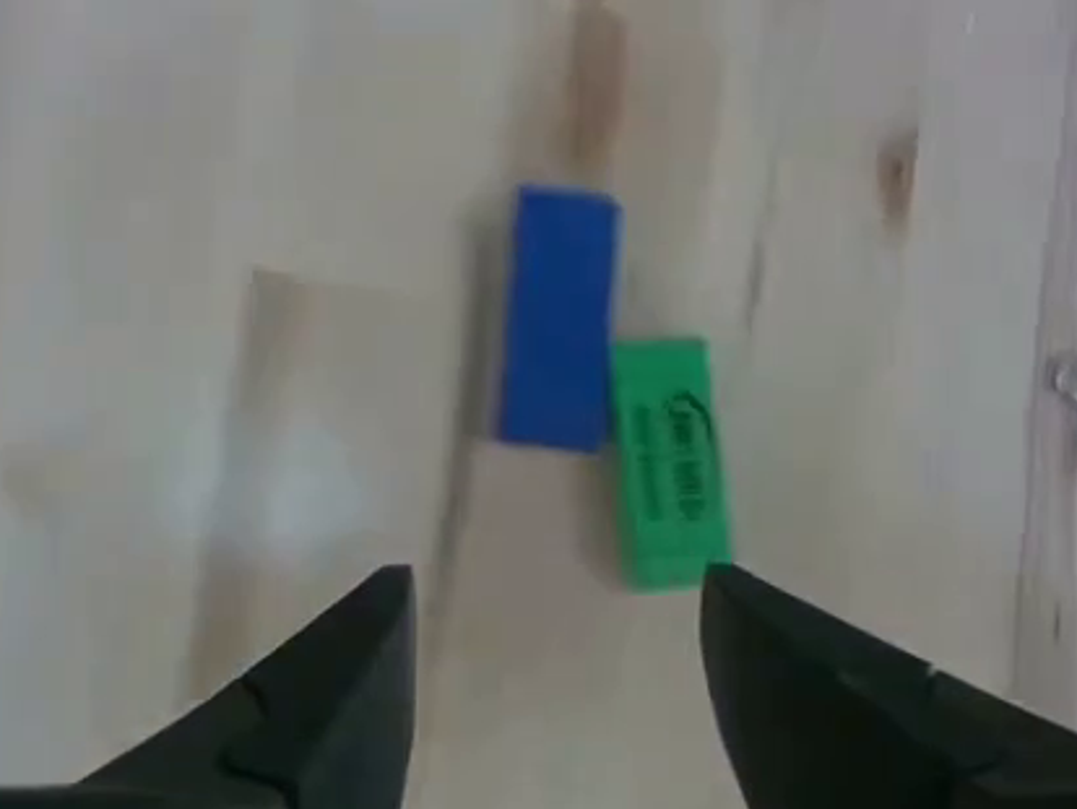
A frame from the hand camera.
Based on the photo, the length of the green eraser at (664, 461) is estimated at 0.049 meters.
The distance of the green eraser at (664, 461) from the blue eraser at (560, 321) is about 0.034 meters.
